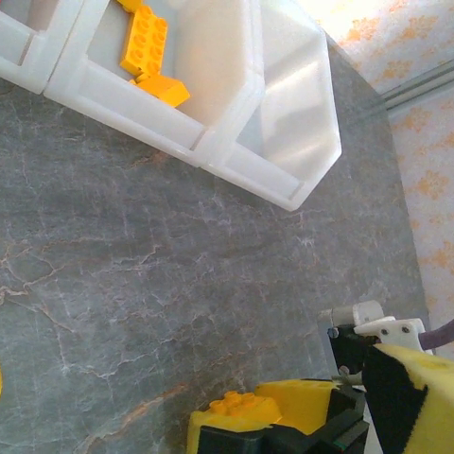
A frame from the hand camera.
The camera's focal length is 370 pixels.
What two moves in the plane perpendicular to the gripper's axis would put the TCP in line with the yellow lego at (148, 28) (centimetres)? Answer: left 2.6 centimetres, up 8.6 centimetres
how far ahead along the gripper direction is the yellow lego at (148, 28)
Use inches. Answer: about 10.3 inches
